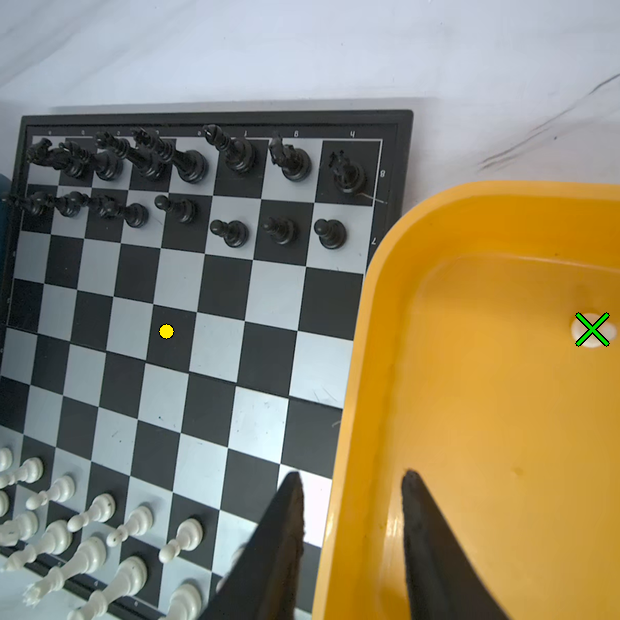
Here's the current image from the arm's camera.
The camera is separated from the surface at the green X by 16.9 centimetres.
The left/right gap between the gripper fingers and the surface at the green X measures 12.1 centimetres right.
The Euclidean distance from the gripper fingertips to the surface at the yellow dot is 18.1 centimetres.
